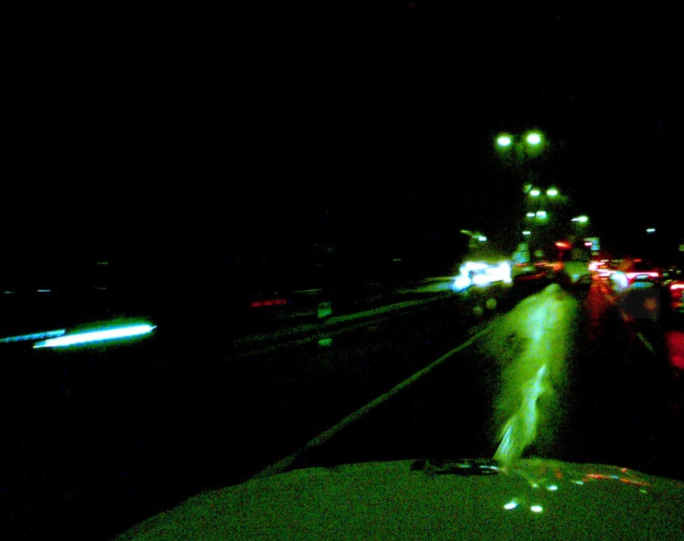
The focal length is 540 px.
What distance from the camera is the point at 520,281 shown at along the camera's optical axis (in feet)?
108

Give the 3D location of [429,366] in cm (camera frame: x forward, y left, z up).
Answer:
(799, -131, -142)

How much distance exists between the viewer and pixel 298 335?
829 cm

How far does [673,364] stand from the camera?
7231 mm

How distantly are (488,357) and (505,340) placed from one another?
2229mm

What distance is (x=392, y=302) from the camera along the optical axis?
11519mm

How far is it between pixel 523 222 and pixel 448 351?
2860 centimetres

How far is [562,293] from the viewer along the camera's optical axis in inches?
1299

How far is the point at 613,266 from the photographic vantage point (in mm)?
38604

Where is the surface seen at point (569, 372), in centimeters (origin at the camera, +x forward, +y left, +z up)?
(706, -313, -140)

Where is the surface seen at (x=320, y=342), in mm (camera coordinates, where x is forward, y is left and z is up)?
(9383, 323, -1204)

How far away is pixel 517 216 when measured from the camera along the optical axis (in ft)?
117

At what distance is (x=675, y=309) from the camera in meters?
13.5

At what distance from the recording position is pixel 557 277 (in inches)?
1306

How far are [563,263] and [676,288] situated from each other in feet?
68.2
